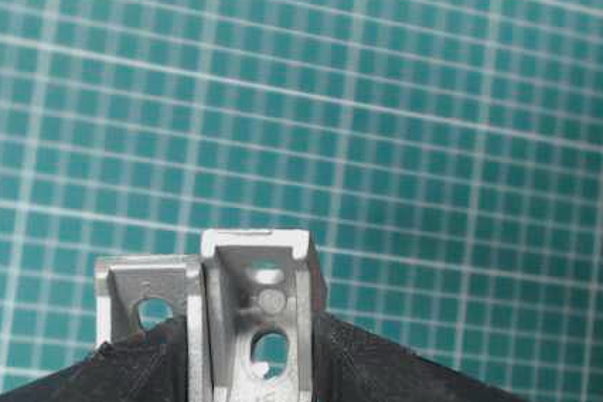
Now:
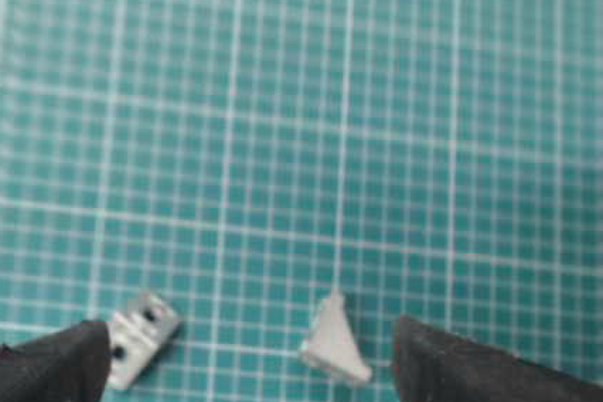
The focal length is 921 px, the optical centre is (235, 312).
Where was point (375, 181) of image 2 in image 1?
[396, 23]
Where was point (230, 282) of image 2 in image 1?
[205, 145]
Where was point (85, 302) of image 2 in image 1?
[16, 163]
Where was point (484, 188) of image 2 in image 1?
[528, 41]
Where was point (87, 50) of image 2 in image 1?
out of view
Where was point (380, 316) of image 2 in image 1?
[390, 198]
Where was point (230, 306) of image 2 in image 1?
[204, 177]
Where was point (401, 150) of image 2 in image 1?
out of view
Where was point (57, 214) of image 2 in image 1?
out of view
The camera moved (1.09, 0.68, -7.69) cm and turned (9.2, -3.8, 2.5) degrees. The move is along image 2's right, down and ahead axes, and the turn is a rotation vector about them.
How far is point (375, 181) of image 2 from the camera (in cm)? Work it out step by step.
Same point in image 1: (396, 23)
Lens distortion: small
Without the rotation = (396, 23) rotated by (-9.2, 3.8, -2.5) degrees = (443, 168)
Shift in x = 443 - 375 = 68 px
Pixels from centre = 443 - 235 = 208 px
Depth = (focal length * move right - pixels from centre * move ahead) / shift = (921 * 1.09 - 208 * (-7.69)) / 68 = (1003.89 - (-1599.52)) / 68 = 2603.41 / 68 = 38.3 cm
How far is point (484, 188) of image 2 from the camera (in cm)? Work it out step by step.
Same point in image 1: (528, 41)
Lens distortion: small
Without the rotation = (528, 41) rotated by (-9.2, 3.8, -2.5) degrees = (576, 178)
Shift in x = 576 - 484 = 92 px
Pixels from centre = 576 - 235 = 341 px
Depth = (focal length * move right - pixels from centre * move ahead) / shift = (921 * 1.09 - 341 * (-7.69)) / 92 = (1003.89 - (-2622.29)) / 92 = 3626.18 / 92 = 39.4 cm
